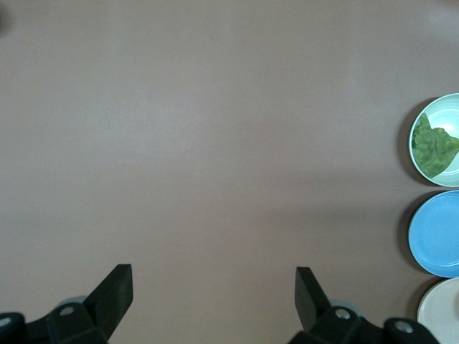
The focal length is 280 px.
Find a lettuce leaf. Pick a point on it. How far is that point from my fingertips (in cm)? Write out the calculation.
Where the fingertips would meet: at (214, 280), depth ≈ 16.4 cm
Lettuce leaf: at (435, 148), depth ≈ 60.2 cm
Forward = object depth − fingertip depth = 60.2 − 16.4 = 43.8 cm
Right of the fingertips ≈ 45.6 cm
Down from the fingertips ≈ -12.0 cm
Total distance = √(forward² + right² + down²) = √(43.8² + 45.6² + (-12.0)²) = 64.4 cm
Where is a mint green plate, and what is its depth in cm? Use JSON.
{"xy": [442, 111], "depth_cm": 60.1}
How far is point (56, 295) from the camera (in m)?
0.653
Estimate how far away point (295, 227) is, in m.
0.632
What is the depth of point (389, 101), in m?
0.606
